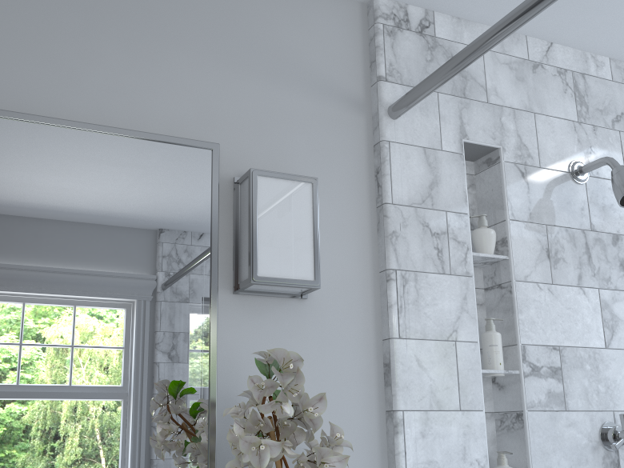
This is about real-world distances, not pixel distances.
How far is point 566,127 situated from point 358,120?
3939 mm

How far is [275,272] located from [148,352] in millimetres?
307

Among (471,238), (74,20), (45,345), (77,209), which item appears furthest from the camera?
(471,238)

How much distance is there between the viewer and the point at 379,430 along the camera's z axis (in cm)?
159

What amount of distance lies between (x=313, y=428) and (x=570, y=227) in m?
4.20

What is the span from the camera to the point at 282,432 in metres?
1.16

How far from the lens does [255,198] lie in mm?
1502

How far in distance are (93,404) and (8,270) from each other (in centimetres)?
30

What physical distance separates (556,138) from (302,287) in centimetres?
425

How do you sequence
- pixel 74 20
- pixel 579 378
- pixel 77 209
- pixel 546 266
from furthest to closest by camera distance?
pixel 546 266, pixel 579 378, pixel 74 20, pixel 77 209

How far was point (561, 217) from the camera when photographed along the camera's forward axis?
4987mm

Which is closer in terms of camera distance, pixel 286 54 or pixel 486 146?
pixel 286 54

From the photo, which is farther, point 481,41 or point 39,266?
point 481,41

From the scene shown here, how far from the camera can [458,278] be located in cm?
505

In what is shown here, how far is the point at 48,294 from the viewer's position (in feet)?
4.36

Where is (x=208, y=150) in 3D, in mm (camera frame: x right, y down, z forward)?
(-228, -184, 1556)

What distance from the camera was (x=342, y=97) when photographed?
5.85ft

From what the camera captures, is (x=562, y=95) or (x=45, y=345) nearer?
(x=45, y=345)

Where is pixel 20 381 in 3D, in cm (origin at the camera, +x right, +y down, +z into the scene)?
(-53, 27, 127)

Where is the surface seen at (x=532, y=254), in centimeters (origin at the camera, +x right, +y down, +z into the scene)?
(151, 14, 492)

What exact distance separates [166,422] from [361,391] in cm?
46

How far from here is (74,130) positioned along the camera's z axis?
56.5 inches

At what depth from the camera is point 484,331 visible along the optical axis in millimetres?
4863
